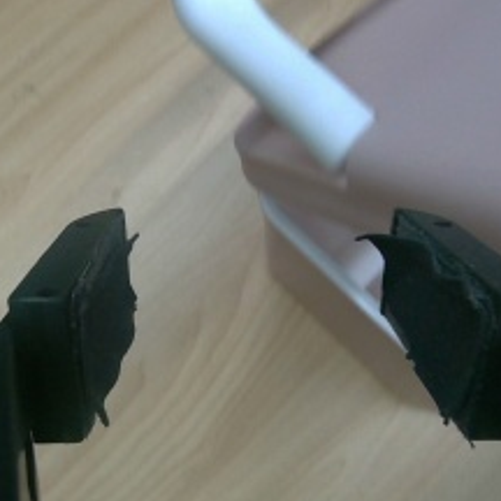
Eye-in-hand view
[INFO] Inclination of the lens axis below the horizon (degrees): 75
